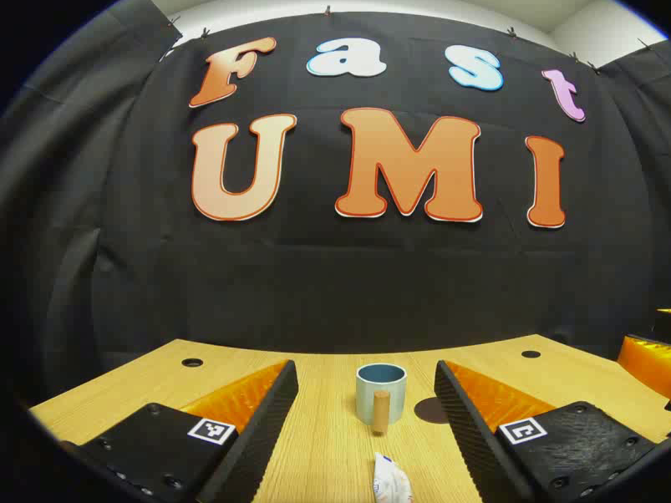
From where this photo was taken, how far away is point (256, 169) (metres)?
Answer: 0.683
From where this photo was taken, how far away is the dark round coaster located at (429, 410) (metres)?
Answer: 0.354
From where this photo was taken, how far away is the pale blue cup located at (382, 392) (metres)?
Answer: 0.310
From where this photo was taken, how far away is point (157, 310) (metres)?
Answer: 0.716
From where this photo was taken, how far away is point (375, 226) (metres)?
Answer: 0.677
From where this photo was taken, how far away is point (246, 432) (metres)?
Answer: 0.070
